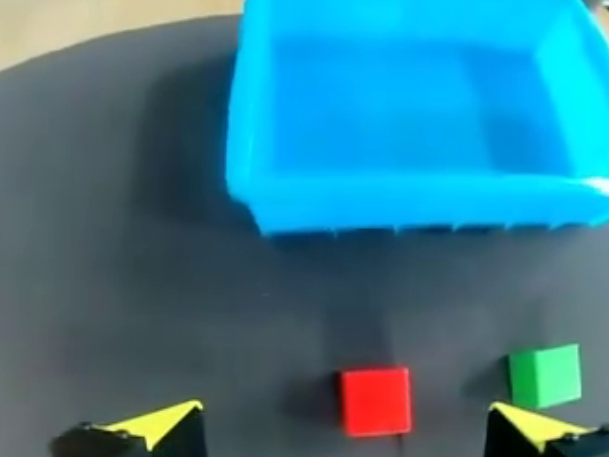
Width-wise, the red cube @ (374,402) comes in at 0.03 m.
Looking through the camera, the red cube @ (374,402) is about 0.17 m away.
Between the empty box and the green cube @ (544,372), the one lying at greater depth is the empty box.
